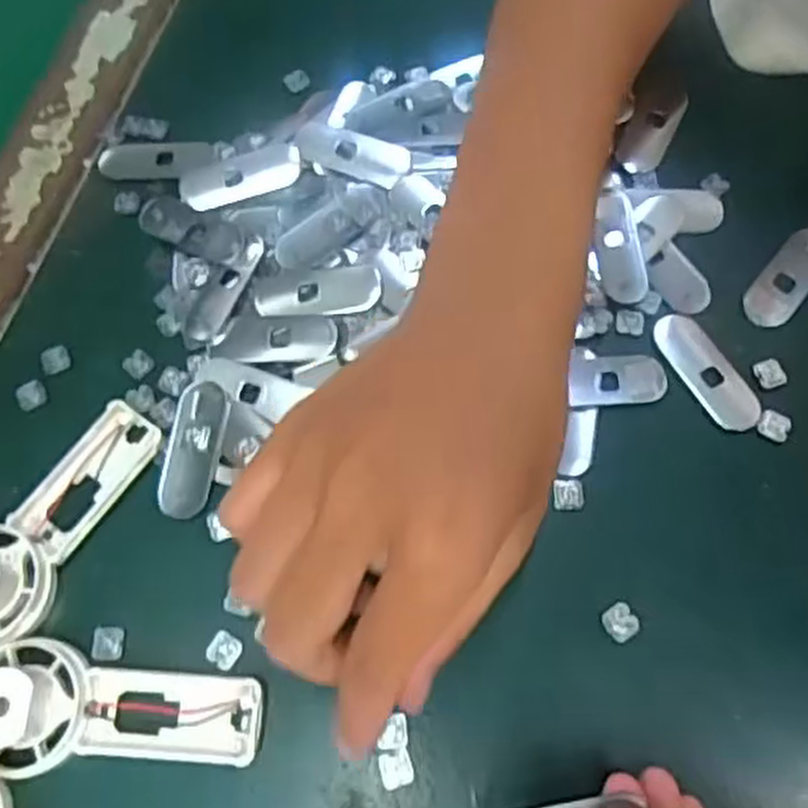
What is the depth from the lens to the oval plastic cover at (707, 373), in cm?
32.0
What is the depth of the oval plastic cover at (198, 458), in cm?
31.1
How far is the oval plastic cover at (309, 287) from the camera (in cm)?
33.3
